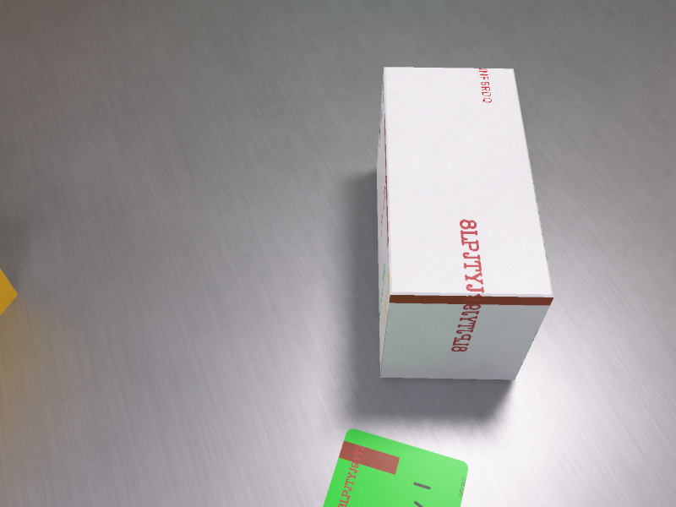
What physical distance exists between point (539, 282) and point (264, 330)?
13.5 centimetres

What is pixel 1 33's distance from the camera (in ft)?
1.54

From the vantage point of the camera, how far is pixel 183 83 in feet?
1.46

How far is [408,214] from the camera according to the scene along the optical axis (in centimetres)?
29.4

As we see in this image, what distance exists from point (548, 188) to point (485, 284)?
0.14 metres

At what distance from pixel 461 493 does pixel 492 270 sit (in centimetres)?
9.7

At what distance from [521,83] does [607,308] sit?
16.0 cm

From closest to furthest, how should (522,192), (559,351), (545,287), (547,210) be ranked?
(545,287)
(522,192)
(559,351)
(547,210)

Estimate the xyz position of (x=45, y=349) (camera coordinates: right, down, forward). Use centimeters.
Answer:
(-13.7, 4.5, 34.1)

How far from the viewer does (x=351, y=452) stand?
313 mm

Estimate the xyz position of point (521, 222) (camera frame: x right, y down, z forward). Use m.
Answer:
(0.074, -0.012, 0.292)

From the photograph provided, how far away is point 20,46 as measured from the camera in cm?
46.3

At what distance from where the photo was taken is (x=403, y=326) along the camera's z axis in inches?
11.54

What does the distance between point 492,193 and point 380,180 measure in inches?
2.87

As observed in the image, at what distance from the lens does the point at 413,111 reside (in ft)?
1.07

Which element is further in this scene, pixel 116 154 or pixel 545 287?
pixel 116 154

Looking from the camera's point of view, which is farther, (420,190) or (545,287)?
(420,190)

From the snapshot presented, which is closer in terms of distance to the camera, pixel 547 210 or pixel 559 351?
pixel 559 351

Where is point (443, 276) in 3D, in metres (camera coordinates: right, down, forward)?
(0.040, 0.009, 0.277)

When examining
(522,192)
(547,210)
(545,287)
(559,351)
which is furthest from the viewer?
(547,210)

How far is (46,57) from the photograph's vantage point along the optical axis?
457mm

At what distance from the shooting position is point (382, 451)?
1.026ft

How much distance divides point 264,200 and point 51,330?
4.94 inches
